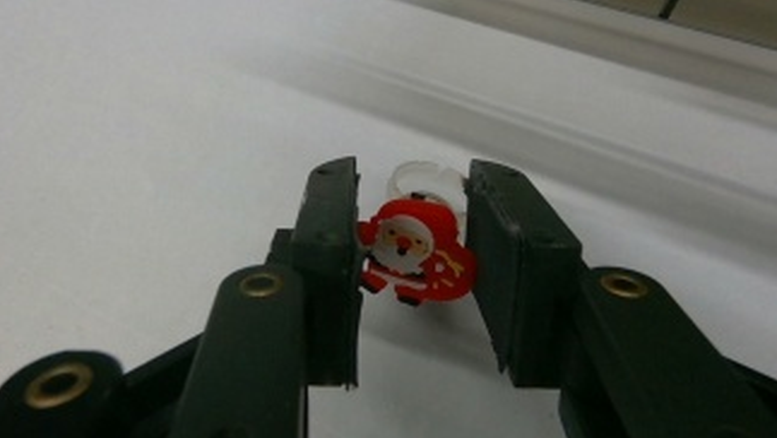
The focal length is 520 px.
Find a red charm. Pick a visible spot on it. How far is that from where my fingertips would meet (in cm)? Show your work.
Where the fingertips would meet: at (410, 200), depth ≈ 11.2 cm
Red charm: at (417, 261), depth ≈ 9.0 cm
Ahead = object depth − fingertip depth = 9.0 − 11.2 = -2.2 cm
Right of the fingertips ≈ -0.1 cm
Down from the fingertips ≈ 0.9 cm
Distance = √(ahead² + right² + down²) = √((-2.2)² + (-0.1)² + 0.9²) = 2.4 cm
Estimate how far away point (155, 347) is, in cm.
12.5
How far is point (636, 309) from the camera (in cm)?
6.4
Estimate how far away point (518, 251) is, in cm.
7.2
